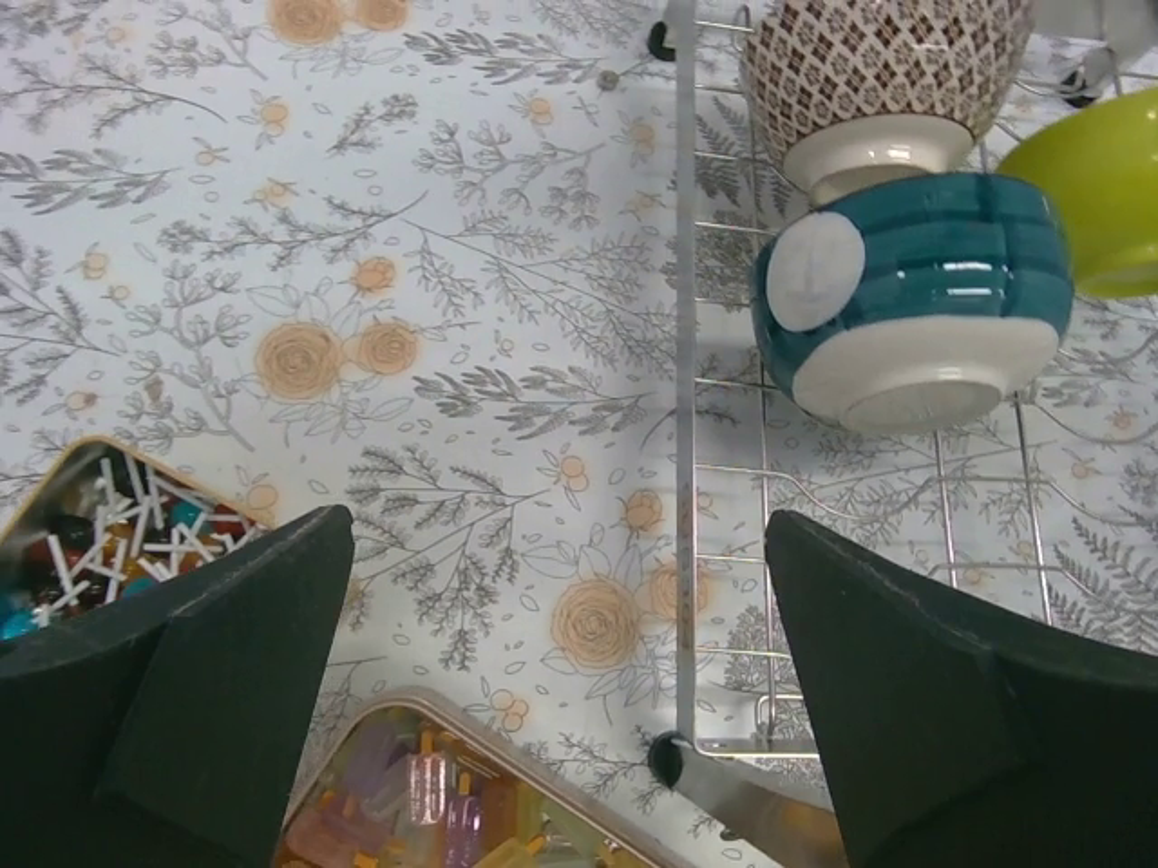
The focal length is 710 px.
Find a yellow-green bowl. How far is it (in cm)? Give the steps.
Pixel: (1091, 161)
Opposite edges: (1077, 114), (1077, 290)
Span in the image = 290 - 114 = 176 px
Physical span ≈ 7.3 cm
Depth = focal length * physical span / span in the image = 710 * 7.3 / 176 = 29.4 cm
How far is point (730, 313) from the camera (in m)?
0.364
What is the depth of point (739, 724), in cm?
30.8
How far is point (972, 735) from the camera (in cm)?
7.5
